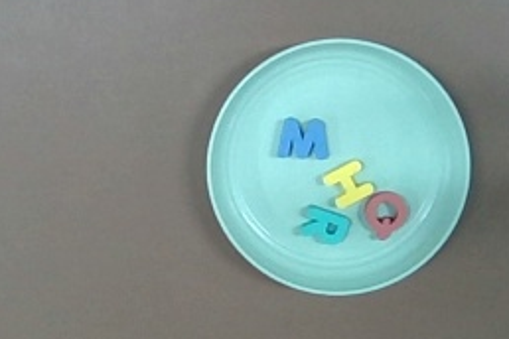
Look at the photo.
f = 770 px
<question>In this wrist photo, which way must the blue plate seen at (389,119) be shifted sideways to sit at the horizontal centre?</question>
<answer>left</answer>
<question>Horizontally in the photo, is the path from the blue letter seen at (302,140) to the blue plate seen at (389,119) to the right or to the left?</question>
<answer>right</answer>
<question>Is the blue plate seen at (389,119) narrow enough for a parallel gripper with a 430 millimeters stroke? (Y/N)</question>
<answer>Y</answer>
